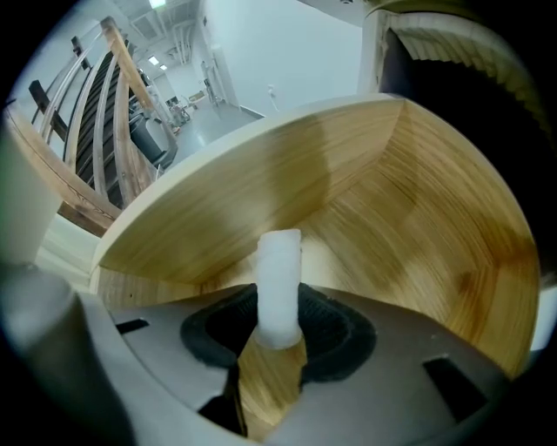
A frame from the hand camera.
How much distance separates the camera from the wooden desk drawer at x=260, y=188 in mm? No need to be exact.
71mm

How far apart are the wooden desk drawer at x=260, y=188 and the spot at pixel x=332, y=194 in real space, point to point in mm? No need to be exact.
89mm

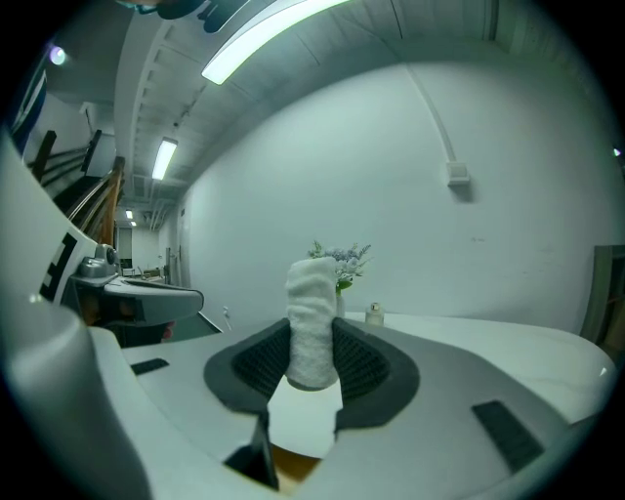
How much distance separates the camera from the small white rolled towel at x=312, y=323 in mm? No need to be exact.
100mm

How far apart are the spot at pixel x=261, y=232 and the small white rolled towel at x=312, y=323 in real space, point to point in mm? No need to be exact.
985mm

